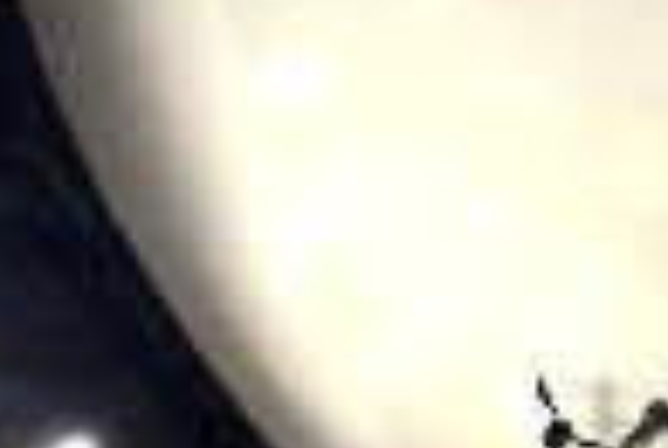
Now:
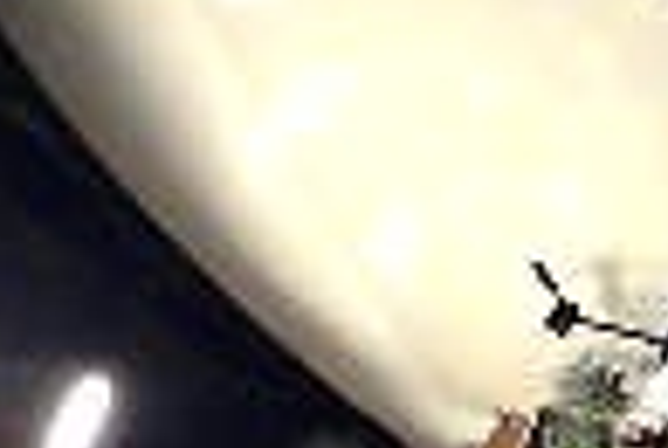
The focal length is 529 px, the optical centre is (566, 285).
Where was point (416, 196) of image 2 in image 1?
[425, 309]
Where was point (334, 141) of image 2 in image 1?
[354, 250]
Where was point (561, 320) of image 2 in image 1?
[555, 437]
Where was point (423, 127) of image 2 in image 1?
[441, 247]
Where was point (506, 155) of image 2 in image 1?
[514, 278]
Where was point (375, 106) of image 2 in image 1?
[399, 223]
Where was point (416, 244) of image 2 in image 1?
[419, 355]
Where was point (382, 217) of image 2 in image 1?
[389, 325]
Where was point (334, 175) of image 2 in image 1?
[349, 282]
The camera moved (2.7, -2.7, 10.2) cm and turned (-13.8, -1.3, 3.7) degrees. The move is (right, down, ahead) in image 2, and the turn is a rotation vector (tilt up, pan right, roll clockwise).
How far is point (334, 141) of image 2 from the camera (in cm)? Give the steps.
In image 1: (354, 250)
Lens distortion: too large to triangulate
Depth ≈ 136.7 cm
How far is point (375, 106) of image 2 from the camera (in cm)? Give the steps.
In image 1: (399, 223)
Lens distortion: too large to triangulate
Depth ≈ 119.2 cm
